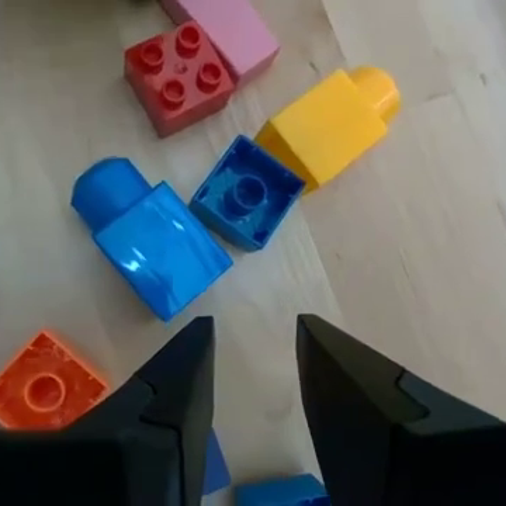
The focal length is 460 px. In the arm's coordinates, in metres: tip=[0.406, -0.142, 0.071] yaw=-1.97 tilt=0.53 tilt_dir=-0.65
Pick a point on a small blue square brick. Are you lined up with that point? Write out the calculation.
Small blue square brick: pixel (249, 191)
Going straight down, the gripper lands at: (207, 330)
Error right in the picture ≈ 0.012 m
Error up in the picture ≈ 0.052 m
Picture right, in the arm's axes = (cos(yaw), sin(yaw)) = (cos(-1.97), sin(-1.97)) = (-0.389, -0.921)
Picture up, in the arm's axes = (-sin(yaw), cos(yaw)) = (0.921, -0.389)
Move = error right × picture right + error up × picture up = 0.012 × (-0.389, -0.921) + 0.052 × (0.921, -0.389) = (0.043, -0.031) m
Target = tip + move = (0.406, -0.142) + (0.043, -0.031) = (0.449, -0.173) m
Distance to move = √(0.043² + (-0.031)²) = 0.053 m
Lined up (within 0.02 m)? 0.053 ≥ 0.02, so no
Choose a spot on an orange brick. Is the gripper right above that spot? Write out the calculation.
Orange brick: pixel (48, 387)
Going straight down, the gripper lands at: (207, 330)
Error right in the picture ≈ -0.057 m
Error up in the picture ≈ -0.019 m
Picture right, in the arm's axes = (cos(yaw), sin(yaw)) = (cos(-1.97), sin(-1.97)) = (-0.389, -0.921)
Picture up, in the arm's axes = (-sin(yaw), cos(yaw)) = (0.921, -0.389)
Move = error right × picture right + error up × picture up = -0.057 × (-0.389, -0.921) + (-0.019) × (0.921, -0.389) = (0.005, 0.060) m
Target = tip + move = (0.406, -0.142) + (0.005, 0.060) = (0.411, -0.082) m
Distance to move = √(0.005² + 0.060²) = 0.060 m
Lined up (within 0.02 m)? 0.060 ≥ 0.02, so no
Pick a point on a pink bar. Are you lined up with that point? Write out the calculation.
Pink bar: pixel (242, 37)
Going straight down, the gripper lands at: (207, 330)
Error right in the picture ≈ 0.010 m
Error up in the picture ≈ 0.116 m
Picture right, in the arm's axes = (cos(yaw), sin(yaw)) = (cos(-1.97), sin(-1.97)) = (-0.389, -0.921)
Picture up, in the arm's axes = (-sin(yaw), cos(yaw)) = (0.921, -0.389)
Move = error right × picture right + error up × picture up = 0.010 × (-0.389, -0.921) + 0.116 × (0.921, -0.389) = (0.103, -0.054) m
Target = tip + move = (0.406, -0.142) + (0.103, -0.054) = (0.509, -0.196) m
Distance to move = √(0.103² + (-0.054)²) = 0.116 m
Lined up (within 0.02 m)? 0.116 ≥ 0.02, so no
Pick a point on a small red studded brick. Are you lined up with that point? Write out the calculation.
Small red studded brick: pixel (176, 75)
Going straight down, the gripper lands at: (207, 330)
Error right in the picture ≈ -0.016 m
Error up in the picture ≈ 0.095 m
Picture right, in the arm's axes = (cos(yaw), sin(yaw)) = (cos(-1.97), sin(-1.97)) = (-0.389, -0.921)
Picture up, in the arm's axes = (-sin(yaw), cos(yaw)) = (0.921, -0.389)
Move = error right × picture right + error up × picture up = -0.016 × (-0.389, -0.921) + 0.095 × (0.921, -0.389) = (0.094, -0.022) m
Target = tip + move = (0.406, -0.142) + (0.094, -0.022) = (0.500, -0.164) m
Distance to move = √(0.094² + (-0.022)²) = 0.097 m
Lined up (within 0.02 m)? 0.097 ≥ 0.02, so no
